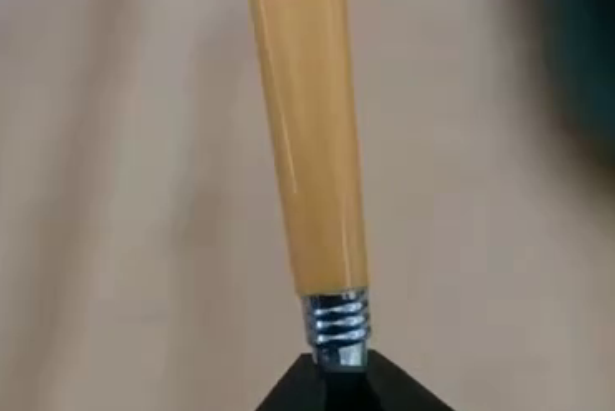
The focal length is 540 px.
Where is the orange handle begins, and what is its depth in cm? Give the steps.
Location: (313, 163)
Edges: (274, 138), (357, 132)
Size in pixels = √((357 - 274)² + (138 - 132)²) = 83 px
Actual size ≈ 1.4 cm
Depth = focal length · actual size / size in pixels = 540 · 1.4 / 83 = 9.1 cm
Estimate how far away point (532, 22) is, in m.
0.256
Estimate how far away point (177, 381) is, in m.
0.176
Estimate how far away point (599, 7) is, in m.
0.261
